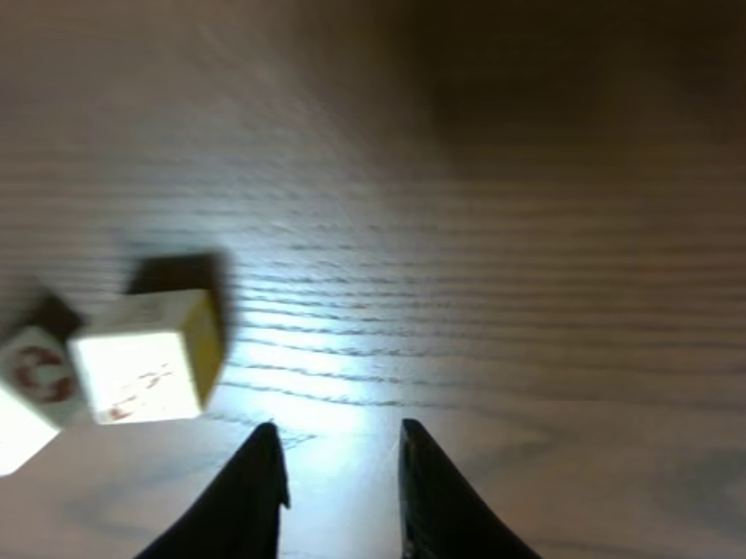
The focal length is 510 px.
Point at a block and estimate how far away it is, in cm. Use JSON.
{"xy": [146, 346], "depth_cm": 13.9}
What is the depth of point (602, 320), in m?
0.161
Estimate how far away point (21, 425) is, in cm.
15.3
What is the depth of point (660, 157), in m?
0.142
